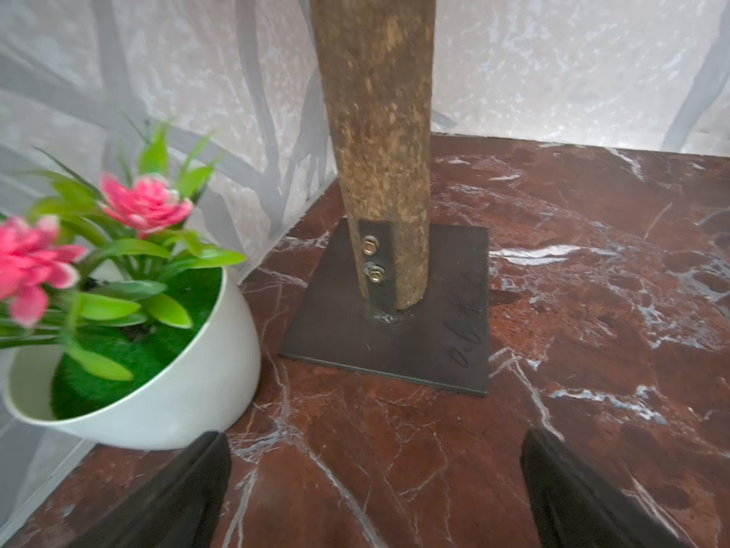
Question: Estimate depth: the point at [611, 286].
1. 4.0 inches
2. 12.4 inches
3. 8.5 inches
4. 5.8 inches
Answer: 3.

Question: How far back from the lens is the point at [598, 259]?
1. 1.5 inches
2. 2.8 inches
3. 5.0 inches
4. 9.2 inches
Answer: 4.

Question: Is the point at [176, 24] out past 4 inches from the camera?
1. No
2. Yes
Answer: 2.

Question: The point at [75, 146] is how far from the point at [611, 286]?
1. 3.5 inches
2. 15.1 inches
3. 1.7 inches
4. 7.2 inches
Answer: 2.

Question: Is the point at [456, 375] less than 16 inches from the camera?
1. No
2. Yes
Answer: 2.

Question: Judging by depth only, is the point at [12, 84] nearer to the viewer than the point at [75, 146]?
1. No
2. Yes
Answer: 2.

